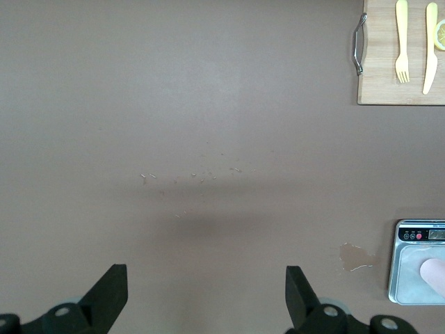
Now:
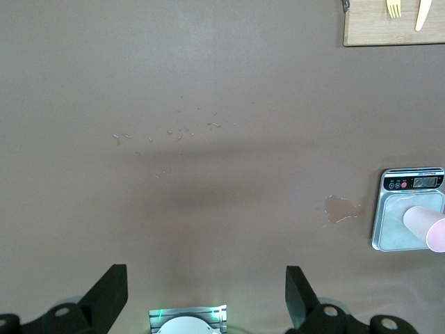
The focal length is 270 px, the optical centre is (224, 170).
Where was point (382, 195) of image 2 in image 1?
[397, 246]
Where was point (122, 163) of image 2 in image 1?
[146, 201]
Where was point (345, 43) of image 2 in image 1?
[359, 102]
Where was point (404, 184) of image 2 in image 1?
[419, 236]
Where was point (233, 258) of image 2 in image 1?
[247, 302]
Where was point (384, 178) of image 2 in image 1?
[398, 228]
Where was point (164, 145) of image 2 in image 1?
[187, 186]
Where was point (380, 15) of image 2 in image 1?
[390, 80]
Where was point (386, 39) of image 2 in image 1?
[397, 100]
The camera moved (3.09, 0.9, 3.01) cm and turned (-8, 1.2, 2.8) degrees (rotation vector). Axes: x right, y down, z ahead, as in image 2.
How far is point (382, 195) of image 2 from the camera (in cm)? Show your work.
In image 1: (397, 246)
Lens distortion: small
Without the rotation = (397, 246) rotated by (8, -1.2, -2.8) degrees = (387, 198)
Parallax in x = 387 - 382 = 5 px, too small to triangulate
Depth ~ 59.9 cm
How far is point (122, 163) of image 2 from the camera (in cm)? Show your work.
In image 1: (146, 201)
Lens distortion: small
Without the rotation = (146, 201) rotated by (8, -1.2, -2.8) degrees = (141, 167)
Parallax in x = 141 - 122 = 19 px
Pixels from centre = 141 - 224 = -83 px
Depth = (focal length * move right - pixels from centre * move ahead) / parallax = (270 * 3.09 - (-83) * 3.01) / 19 = (834.3 - (-249.83)) / 19 = 1084.13 / 19 = 57.1 cm
